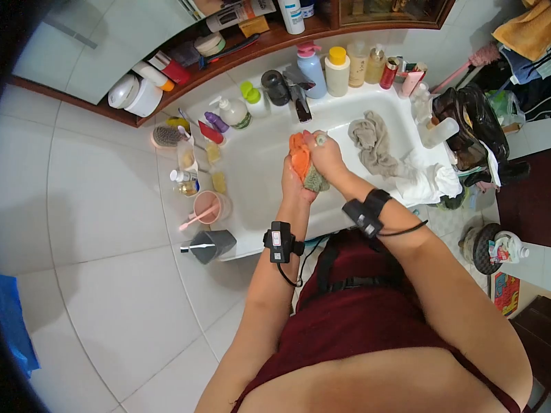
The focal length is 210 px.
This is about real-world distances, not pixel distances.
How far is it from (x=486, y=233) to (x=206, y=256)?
1390 mm

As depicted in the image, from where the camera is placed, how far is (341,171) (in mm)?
386

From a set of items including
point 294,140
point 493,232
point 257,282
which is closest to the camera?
point 257,282

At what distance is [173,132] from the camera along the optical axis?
0.54 meters

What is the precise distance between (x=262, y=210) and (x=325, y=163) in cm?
32.9

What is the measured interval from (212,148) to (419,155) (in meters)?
0.65

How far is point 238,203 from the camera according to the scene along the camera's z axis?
2.247 ft

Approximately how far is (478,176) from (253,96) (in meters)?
1.18

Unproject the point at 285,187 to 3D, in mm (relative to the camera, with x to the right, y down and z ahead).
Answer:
(21, -38, 425)

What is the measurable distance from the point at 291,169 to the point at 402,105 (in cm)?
45.5

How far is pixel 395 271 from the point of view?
0.34m

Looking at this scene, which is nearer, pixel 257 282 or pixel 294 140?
pixel 257 282

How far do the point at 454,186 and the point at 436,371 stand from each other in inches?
23.25

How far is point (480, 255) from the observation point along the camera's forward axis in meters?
0.76

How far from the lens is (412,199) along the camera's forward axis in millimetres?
518

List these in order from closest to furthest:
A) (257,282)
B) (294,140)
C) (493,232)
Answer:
(257,282) < (294,140) < (493,232)

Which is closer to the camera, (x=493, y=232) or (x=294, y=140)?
(x=294, y=140)

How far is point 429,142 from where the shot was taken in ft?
1.53

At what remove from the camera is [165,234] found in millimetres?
490

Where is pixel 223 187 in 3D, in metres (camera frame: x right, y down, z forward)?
(-0.162, -0.058, 0.648)

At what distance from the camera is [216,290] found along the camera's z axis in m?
0.62

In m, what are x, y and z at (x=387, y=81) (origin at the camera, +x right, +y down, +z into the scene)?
(0.330, -0.394, 0.506)
